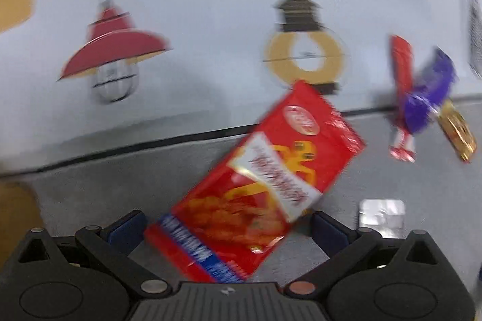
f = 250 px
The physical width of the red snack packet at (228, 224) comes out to 55 mm.
